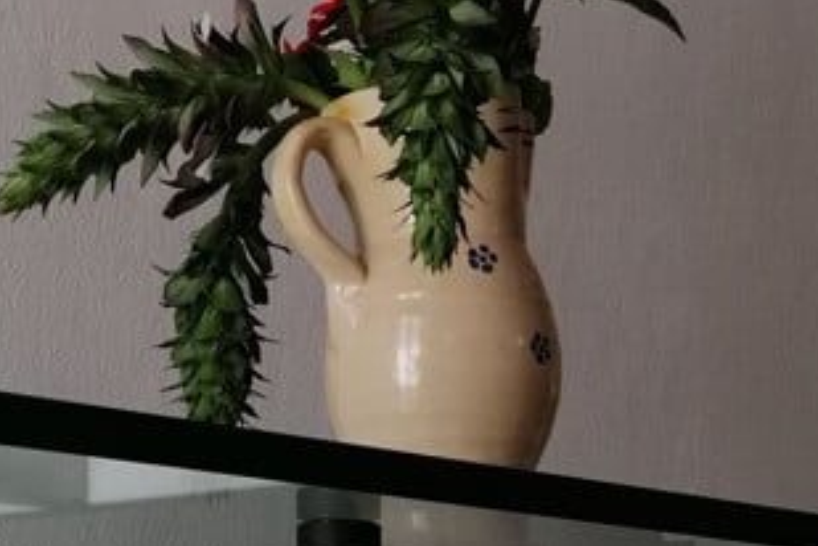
Input: Distance of the vase handle from the lens? No need to be exact.
Output: It's 6 ft away.
Input: i need the depth for the ceramic pitcher vase at (416, 314)
No need to be exact.
Output: Looks like 6 ft.
Input: What distance separates the surface at (91, 128) from the camera? No need to be exact.
Output: About 6 ft from the camera.
Input: Please tell me the depth of the surface at (454, 109) as seen from the camera. No need to be exact.
Output: 6 ft from the camera.
Input: What's the range from the camera to the surface at (387, 303)? No need to be exact.
Output: Maybe 6 ft.
Input: If I'm looking through this camera, how far away is the surface at (215, 223)? No need to be exact.
Output: Roughly 6 ft from the viewpoint.
